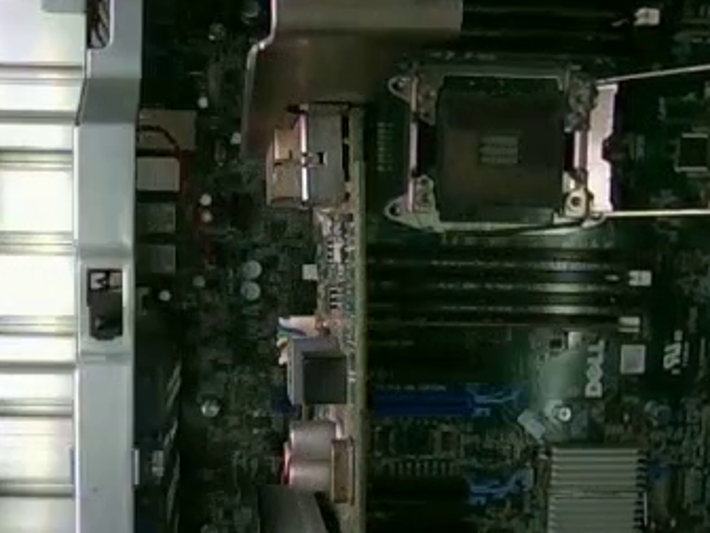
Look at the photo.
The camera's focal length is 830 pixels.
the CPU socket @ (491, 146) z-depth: 39.3 centimetres
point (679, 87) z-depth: 40.8 centimetres
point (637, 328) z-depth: 38.5 centimetres
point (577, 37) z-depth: 39.9 centimetres
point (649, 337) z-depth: 40.6 centimetres
